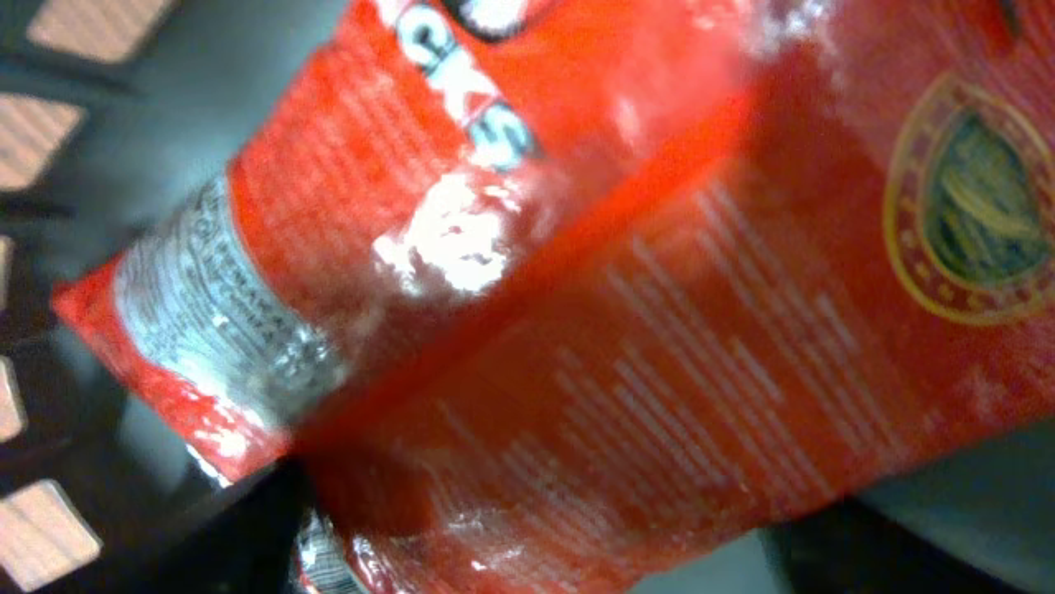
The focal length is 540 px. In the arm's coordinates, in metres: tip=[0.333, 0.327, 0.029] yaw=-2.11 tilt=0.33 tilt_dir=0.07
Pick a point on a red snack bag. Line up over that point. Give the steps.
Red snack bag: at (770, 332)
Going straight down, the gripper lands at: (526, 487)
Offset right in the picture ≈ 0.034 m
Offset up in the picture ≈ 0.034 m
Picture right, in the arm's axes = (cos(yaw), sin(yaw)) = (cos(-2.11), sin(-2.11)) = (-0.513, -0.858)
Picture up, in the arm's axes = (-sin(yaw), cos(yaw)) = (0.858, -0.513)
Move = offset right × picture right + offset up × picture up = 0.034 × (-0.513, -0.858) + 0.034 × (0.858, -0.513) = (0.012, -0.047) m
Goal = tip + move = (0.333, 0.327) + (0.012, -0.047) = (0.345, 0.280) m
Distance to move = √(0.012² + (-0.047)²) = 0.049 m
Lined up before moving (within 0.02 m)? 0.049 ≥ 0.02, so no
